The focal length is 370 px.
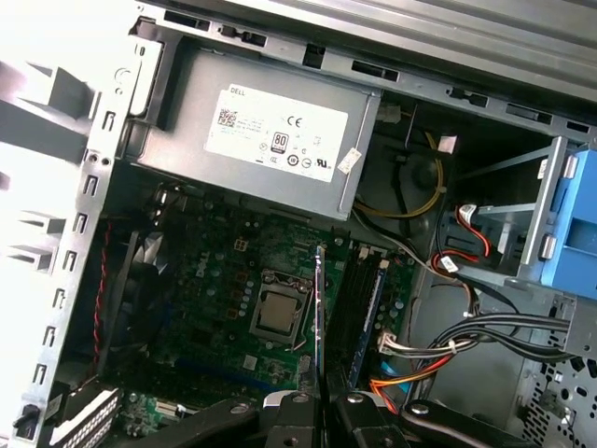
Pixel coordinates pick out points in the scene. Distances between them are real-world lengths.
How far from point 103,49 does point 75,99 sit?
60mm

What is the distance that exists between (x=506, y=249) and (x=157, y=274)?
0.325 m

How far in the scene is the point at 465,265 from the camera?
283 mm

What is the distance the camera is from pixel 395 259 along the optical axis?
13.83 inches

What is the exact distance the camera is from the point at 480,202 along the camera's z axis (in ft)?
0.981

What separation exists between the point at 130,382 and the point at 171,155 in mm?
199

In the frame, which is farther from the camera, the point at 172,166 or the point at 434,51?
the point at 172,166

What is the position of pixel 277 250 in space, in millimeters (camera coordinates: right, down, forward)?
(-19, 21, 362)

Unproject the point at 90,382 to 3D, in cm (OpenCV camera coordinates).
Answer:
(-16.0, 11.9, 28.3)

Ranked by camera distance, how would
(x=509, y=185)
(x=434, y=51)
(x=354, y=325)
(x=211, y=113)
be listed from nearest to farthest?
(x=434, y=51) → (x=211, y=113) → (x=509, y=185) → (x=354, y=325)

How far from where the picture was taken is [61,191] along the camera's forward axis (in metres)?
0.371

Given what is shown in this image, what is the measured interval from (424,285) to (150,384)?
0.266 metres

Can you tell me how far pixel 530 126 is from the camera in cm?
21.0

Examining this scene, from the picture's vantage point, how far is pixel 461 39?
194 millimetres

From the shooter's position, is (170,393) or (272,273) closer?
(170,393)

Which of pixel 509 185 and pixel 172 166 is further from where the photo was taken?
pixel 509 185

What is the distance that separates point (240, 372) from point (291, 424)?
28.8 centimetres

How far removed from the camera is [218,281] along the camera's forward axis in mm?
362

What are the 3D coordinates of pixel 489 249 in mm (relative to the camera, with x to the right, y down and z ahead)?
(149, 16, 285)

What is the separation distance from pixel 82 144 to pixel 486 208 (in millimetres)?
382

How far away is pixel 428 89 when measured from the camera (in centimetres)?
20.9

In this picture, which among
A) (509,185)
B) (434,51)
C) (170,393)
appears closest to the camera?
(434,51)

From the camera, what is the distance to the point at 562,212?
0.699 ft
